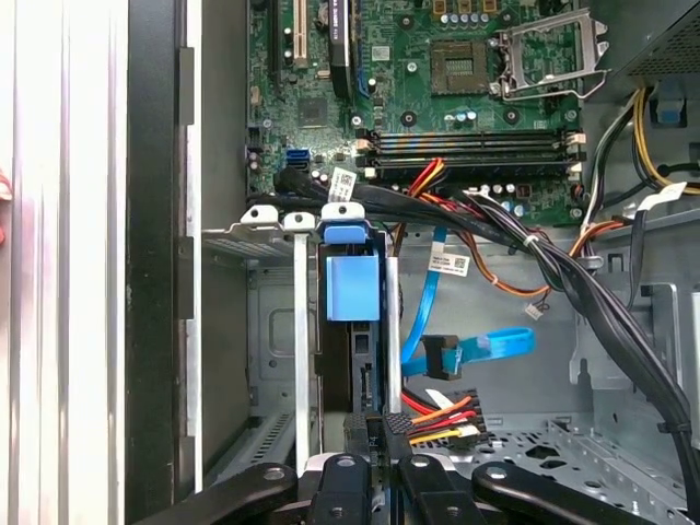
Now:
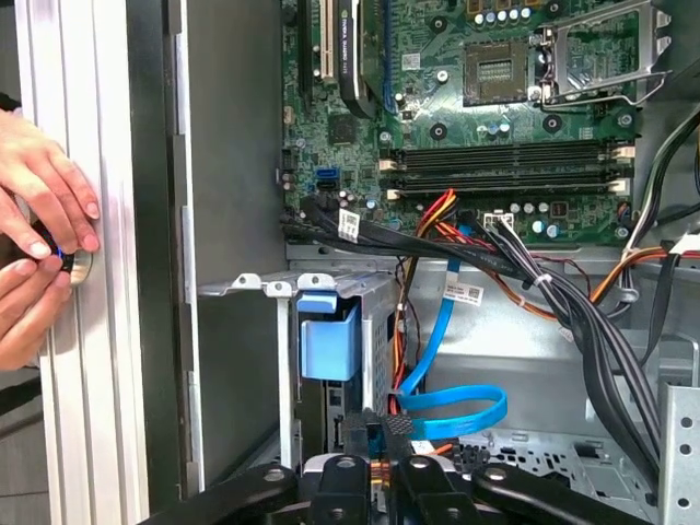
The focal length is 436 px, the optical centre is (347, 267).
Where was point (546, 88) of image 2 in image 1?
[505, 83]
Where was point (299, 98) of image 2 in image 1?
[266, 80]
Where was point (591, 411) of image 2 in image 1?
[575, 373]
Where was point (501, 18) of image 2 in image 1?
[464, 20]
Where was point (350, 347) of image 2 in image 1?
[379, 284]
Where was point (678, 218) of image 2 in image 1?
[620, 201]
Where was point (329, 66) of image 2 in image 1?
[303, 47]
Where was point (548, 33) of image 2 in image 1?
[504, 37]
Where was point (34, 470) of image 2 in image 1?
out of view
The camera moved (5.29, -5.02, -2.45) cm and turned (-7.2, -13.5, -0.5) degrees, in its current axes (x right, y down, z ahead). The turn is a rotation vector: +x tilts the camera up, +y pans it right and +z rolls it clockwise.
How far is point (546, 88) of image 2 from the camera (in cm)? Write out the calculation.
Same point in image 1: (505, 83)
Lens distortion: small
Corrected for the turn = (505, 83) rotated by (7.2, 13.5, 0.5) degrees = (654, -14)
Parallax in x = 654 - 546 = 108 px
Pixels from centre = 654 - 347 = 307 px
Depth = (focal length * move right - pixels from centre * move ahead) / parallax = (436 * 5.29 - 307 * (-2.45)) / 108 = (2306.44 - (-752.15)) / 108 = 3058.59 / 108 = 28.3 cm
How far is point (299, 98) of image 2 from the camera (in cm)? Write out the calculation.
Same point in image 1: (266, 80)
Lens distortion: small
Corrected for the turn = (266, 80) rotated by (7.2, 13.5, 0.5) degrees = (370, 14)
Parallax in y = 14 - 98 = -84 px
Pixels from centre = 14 - 267 = -253 px
Depth = (focal length * move down - pixels from centre * move ahead) / parallax = (436 * (-5.02) - (-253) * (-2.45)) / (-84) = (-2188.72 - 619.85) / (-84) = -2808.57 / (-84) = 33.4 cm
